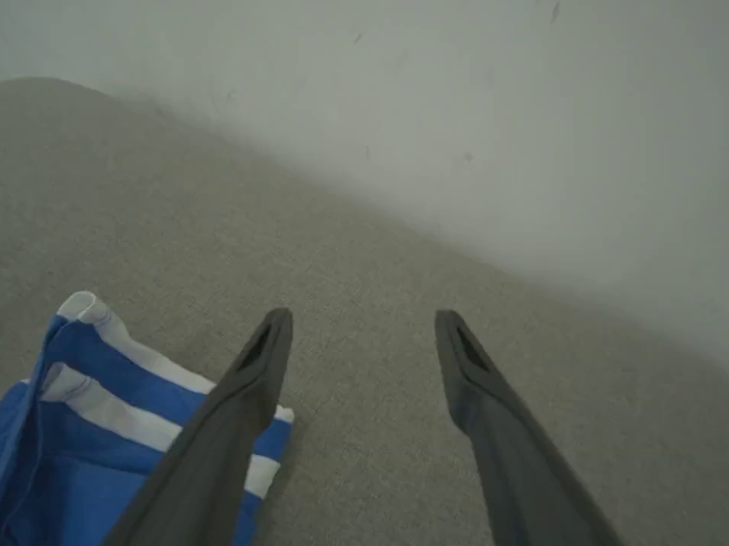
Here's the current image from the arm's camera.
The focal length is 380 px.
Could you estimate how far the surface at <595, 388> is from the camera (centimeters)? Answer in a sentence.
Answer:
The distance between the lens and the surface at <595, 388> is 30.2 centimeters.
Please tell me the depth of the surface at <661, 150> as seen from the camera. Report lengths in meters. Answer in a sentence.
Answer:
The z-distance from the camera to the surface at <661, 150> is 0.328 meters.
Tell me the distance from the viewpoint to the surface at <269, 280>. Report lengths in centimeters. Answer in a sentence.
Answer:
The range from the camera to the surface at <269, 280> is 32.6 centimeters.
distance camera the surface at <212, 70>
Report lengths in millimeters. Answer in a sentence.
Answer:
In camera coordinates, the surface at <212, 70> has a depth of 526 millimeters.
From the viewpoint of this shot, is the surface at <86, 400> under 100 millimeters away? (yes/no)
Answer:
no
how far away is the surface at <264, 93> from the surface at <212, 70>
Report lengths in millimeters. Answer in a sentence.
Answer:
The direct distance between the surface at <212, 70> and the surface at <264, 93> works out to 92 millimeters.
